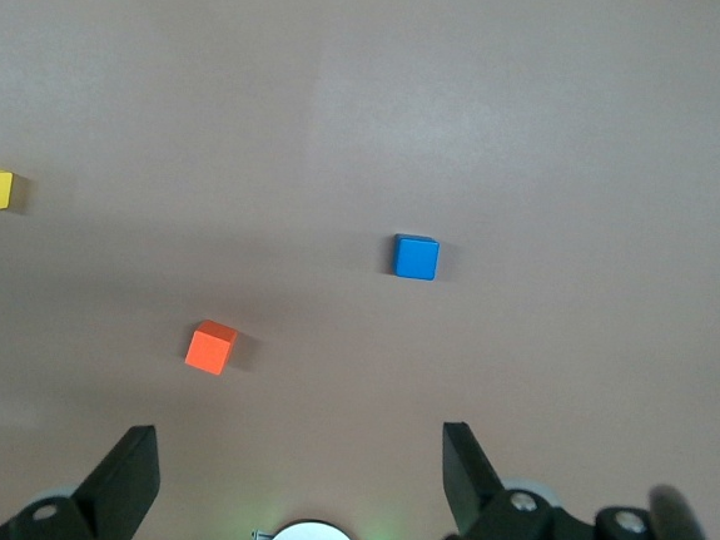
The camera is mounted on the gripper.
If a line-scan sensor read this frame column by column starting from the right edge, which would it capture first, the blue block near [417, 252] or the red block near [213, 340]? The blue block.
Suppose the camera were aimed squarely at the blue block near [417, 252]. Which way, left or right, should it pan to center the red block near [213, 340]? Left.
